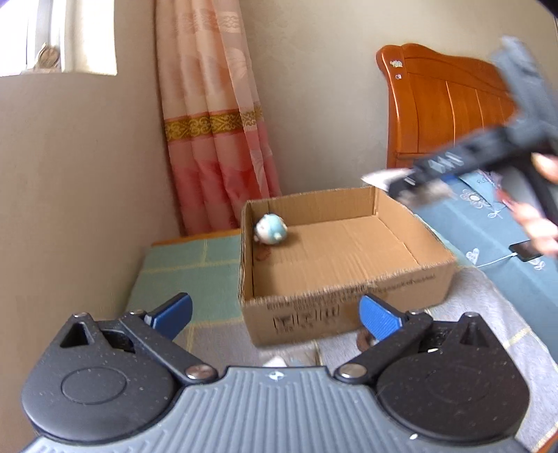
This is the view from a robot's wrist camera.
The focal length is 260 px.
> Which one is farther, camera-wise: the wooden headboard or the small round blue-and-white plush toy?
the wooden headboard
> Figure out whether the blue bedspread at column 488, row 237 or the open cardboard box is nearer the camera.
the open cardboard box
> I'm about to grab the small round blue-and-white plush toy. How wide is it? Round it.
roughly 5 cm
